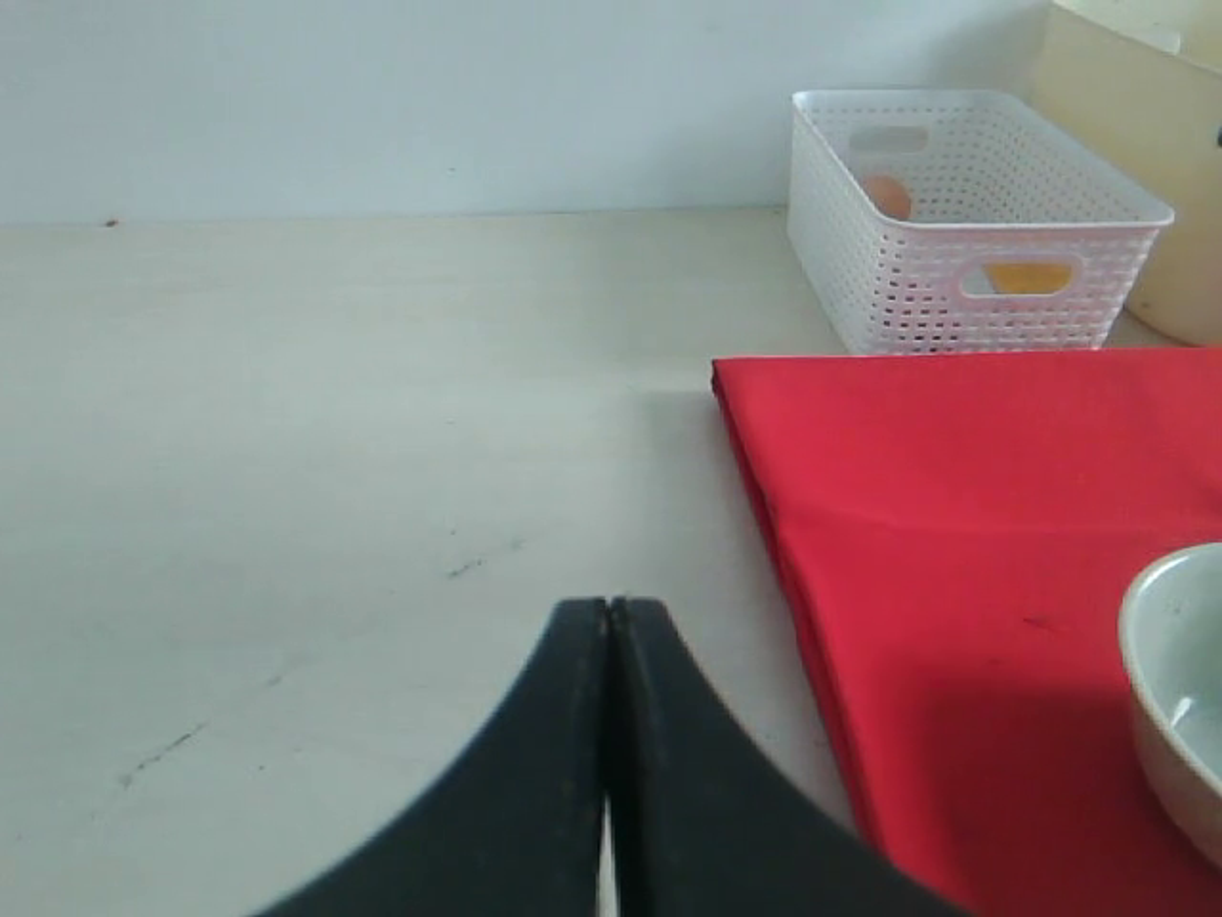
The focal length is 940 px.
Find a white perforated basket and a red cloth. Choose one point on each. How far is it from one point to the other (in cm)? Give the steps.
White perforated basket: pixel (1007, 191), depth ≈ 62.0 cm
Red cloth: pixel (961, 511), depth ≈ 39.3 cm
Offset in the image plane ≈ 21.8 cm
Depth offset = 62.0 − 39.3 = 22.7 cm
Distance = √(offset in the image plane² + depth offset²) = √(21.8² + 22.7²) = 31.5 cm
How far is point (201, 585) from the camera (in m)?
0.37
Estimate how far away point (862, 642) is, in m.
0.33
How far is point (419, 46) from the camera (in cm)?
60.6
